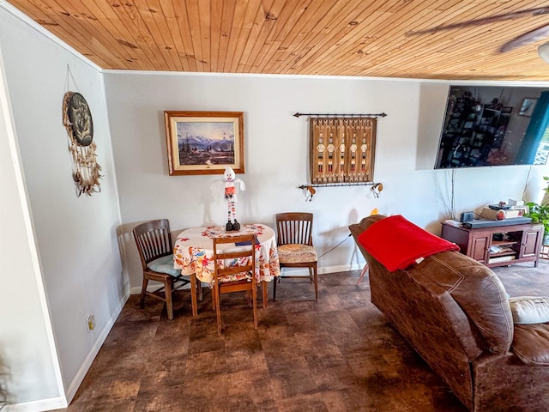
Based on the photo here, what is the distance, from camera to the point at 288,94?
330 cm

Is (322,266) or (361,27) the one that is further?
(322,266)

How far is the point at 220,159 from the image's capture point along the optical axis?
3244mm

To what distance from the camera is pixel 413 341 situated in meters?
2.18

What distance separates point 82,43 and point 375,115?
299cm

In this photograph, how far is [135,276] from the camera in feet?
10.9

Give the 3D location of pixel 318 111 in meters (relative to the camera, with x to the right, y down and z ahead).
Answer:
(0.52, -1.12, 3.40)

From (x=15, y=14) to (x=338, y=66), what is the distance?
2.50m

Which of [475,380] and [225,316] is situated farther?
[225,316]

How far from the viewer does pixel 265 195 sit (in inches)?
137

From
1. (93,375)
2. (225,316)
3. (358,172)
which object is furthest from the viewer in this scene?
(358,172)

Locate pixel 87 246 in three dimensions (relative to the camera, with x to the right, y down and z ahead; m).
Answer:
(-1.52, 0.33, 2.34)

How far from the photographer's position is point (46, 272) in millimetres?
1773

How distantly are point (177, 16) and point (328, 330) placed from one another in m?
2.68

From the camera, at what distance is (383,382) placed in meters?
2.05

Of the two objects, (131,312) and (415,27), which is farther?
(131,312)

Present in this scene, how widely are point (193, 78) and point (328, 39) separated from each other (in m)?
1.57

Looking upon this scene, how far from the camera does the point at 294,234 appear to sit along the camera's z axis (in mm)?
3541

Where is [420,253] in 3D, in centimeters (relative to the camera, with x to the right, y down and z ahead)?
(88, 29, 174)

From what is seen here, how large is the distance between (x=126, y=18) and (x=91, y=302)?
6.88ft

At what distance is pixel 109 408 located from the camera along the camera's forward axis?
1872mm

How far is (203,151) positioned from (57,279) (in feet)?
5.95

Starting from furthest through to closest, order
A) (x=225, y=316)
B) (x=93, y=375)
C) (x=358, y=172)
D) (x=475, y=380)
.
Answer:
(x=358, y=172) > (x=225, y=316) > (x=93, y=375) > (x=475, y=380)
